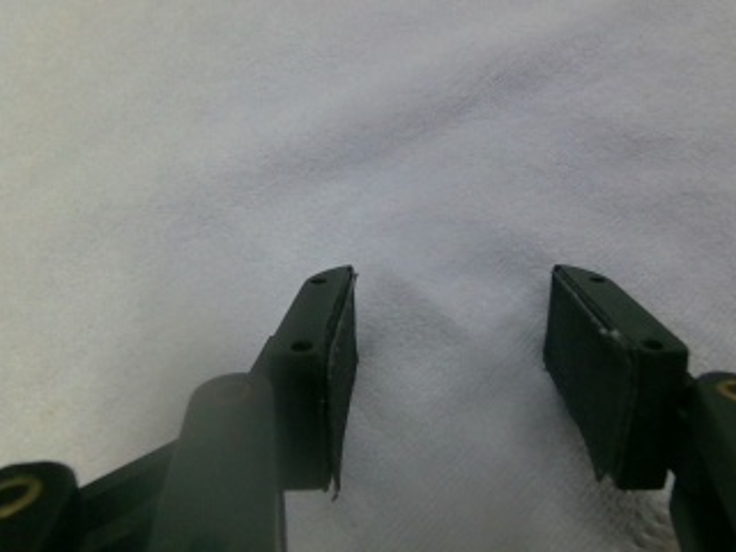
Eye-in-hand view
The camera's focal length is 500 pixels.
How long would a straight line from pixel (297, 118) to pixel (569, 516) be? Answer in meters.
Approx. 0.134 meters
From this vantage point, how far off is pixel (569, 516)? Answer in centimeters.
Approx. 8.4 centimeters
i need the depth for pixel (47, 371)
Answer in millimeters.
Approx. 134 millimeters
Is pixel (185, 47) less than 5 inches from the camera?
No
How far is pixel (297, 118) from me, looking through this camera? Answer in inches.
Approx. 6.4 inches
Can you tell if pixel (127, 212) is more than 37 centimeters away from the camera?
No
